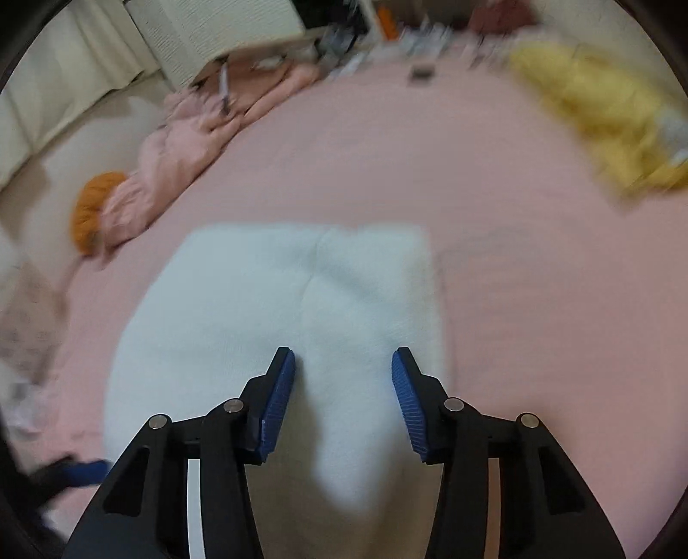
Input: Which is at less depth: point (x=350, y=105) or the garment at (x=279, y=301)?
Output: The garment at (x=279, y=301) is closer to the camera.
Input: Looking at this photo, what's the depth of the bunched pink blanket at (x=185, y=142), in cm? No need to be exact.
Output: It's about 53cm away.
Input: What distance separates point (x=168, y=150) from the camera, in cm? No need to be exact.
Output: The depth is 51cm.
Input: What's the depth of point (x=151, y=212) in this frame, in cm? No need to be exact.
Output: 49cm or so.
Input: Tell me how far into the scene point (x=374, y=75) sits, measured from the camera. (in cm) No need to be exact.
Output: Depth: 69cm.
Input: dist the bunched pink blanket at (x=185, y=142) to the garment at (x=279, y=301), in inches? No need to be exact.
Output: Around 26in, point to point.
